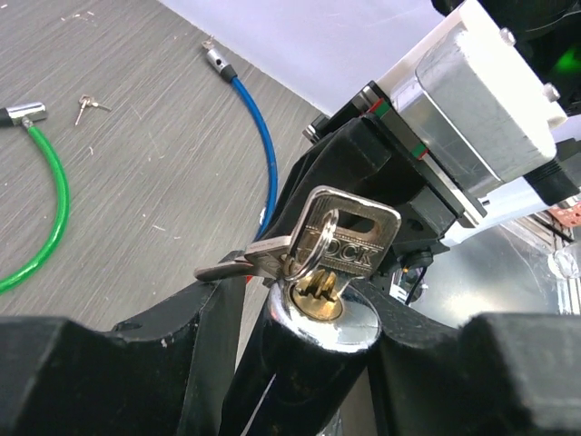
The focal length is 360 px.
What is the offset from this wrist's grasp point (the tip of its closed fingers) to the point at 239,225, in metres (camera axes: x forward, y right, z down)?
(0.367, -0.072, -0.008)

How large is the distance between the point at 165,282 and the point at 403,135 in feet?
1.223

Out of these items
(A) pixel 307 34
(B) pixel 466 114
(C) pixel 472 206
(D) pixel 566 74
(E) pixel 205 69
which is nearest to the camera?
(B) pixel 466 114

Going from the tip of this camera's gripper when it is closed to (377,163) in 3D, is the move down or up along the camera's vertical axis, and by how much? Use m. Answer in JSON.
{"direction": "up", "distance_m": 0.040}

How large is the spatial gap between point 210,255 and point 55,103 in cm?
29.3

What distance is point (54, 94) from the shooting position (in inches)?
18.82

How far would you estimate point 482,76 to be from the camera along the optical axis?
0.284ft

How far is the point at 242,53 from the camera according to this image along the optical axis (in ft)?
2.262

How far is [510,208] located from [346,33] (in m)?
0.424

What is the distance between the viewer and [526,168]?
94 millimetres

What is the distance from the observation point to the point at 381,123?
145 mm

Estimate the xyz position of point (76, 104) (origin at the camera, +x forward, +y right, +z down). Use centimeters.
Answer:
(48.6, -29.5, -15.8)

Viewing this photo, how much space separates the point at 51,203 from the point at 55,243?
0.057m

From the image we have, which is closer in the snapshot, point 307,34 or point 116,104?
point 116,104

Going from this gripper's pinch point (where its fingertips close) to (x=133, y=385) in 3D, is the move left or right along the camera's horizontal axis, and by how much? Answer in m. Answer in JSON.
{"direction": "left", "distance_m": 0.020}

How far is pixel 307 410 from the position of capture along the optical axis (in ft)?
0.295

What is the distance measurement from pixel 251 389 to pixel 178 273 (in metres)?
0.378

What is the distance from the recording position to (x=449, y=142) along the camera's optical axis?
0.329 feet

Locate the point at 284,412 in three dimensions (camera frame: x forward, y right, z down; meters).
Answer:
(0.092, -0.002, 0.050)

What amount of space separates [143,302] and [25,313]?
0.115m

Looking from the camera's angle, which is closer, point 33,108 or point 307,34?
point 33,108

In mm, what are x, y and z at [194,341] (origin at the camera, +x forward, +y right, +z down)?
(71, -19, 24)

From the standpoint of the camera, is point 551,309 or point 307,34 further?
point 551,309

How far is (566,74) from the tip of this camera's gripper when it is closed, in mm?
171

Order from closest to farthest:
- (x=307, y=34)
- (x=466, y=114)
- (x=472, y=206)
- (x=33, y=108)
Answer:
(x=466, y=114), (x=472, y=206), (x=33, y=108), (x=307, y=34)

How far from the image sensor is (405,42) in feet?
2.023

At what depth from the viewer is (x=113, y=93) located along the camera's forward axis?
0.518 metres
